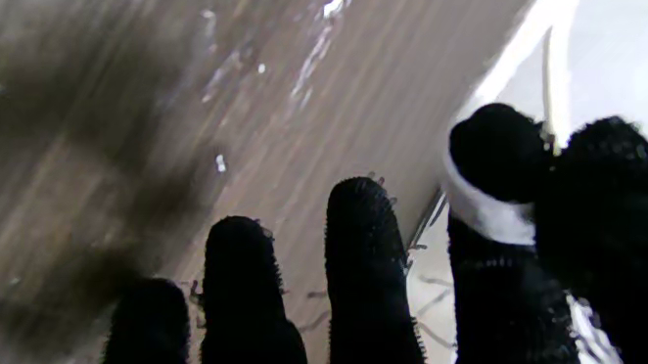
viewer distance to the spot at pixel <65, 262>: 12.4 cm
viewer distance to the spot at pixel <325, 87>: 20.3 cm
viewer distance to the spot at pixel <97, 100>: 11.3 cm
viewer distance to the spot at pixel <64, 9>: 9.9 cm
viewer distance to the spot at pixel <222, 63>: 14.4 cm
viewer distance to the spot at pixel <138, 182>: 13.4 cm
